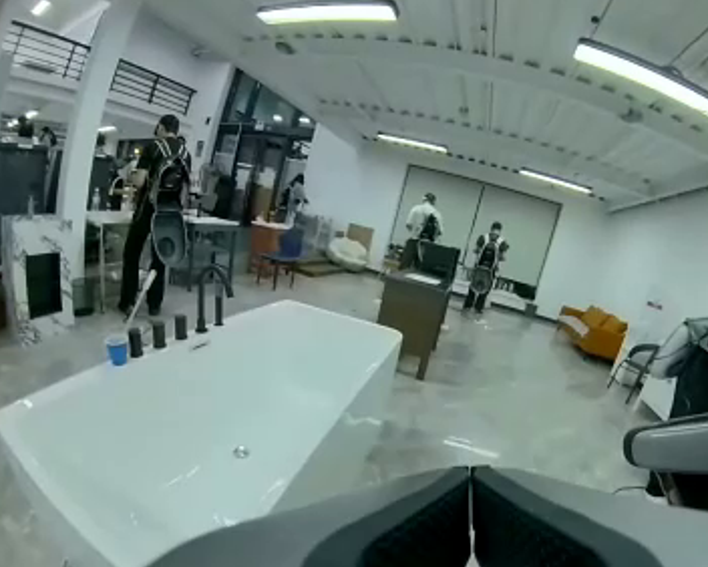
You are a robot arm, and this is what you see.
How far is the spot at (485, 135) away from the spot at (622, 159)?
a. 1.95 m
b. 5.49 m
c. 3.27 m
a

Now find how far the spot at (630, 403) is from the spot at (558, 352).
a. 0.28 m
b. 1.31 m
c. 0.47 m
d. 0.78 m
b

What is the direct line distance between the spot at (334, 354) and the spot at (445, 425)?
a. 0.46 m
b. 0.94 m
c. 1.92 m
d. 3.92 m
b

What depth does the camera see the spot at (622, 159) at?
a. 1.05 m
b. 2.81 m
c. 0.64 m
d. 1.71 m
b

Check whether the spot at (334, 354) lies at a greater depth than the spot at (445, 425).
a. No
b. Yes
a

